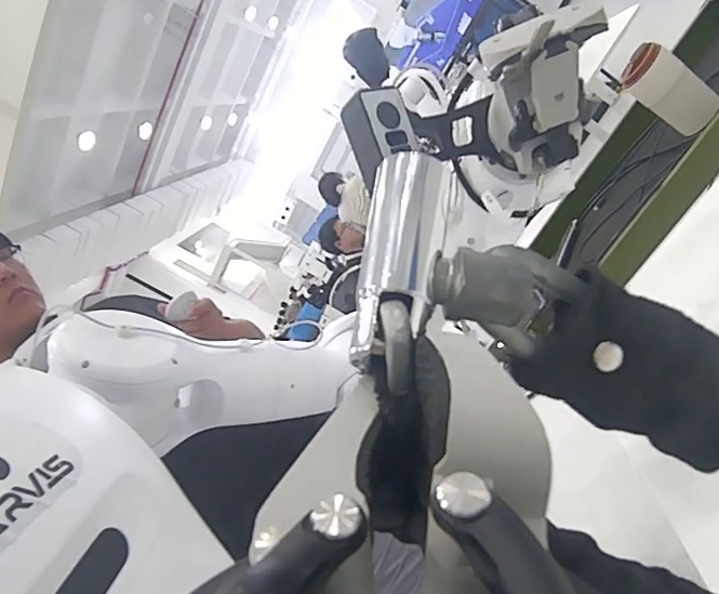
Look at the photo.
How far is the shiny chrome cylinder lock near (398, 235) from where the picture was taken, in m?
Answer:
around 0.124 m
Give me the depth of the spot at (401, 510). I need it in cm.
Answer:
around 11.0 cm
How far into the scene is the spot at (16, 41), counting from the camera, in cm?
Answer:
around 451.4 cm
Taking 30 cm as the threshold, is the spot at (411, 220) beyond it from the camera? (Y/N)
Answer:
N
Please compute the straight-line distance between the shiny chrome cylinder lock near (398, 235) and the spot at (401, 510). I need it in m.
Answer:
around 0.063 m
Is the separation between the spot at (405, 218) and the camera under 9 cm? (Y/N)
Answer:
N
